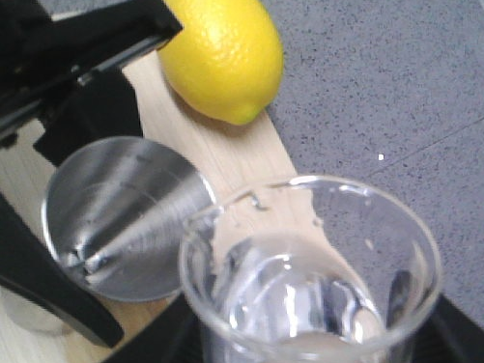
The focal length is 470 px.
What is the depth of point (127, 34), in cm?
17.2
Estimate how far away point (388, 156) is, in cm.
37.2
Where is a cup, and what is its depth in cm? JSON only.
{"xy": [311, 272], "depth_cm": 11.6}
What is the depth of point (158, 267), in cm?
14.2
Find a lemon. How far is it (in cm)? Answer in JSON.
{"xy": [223, 60], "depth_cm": 23.5}
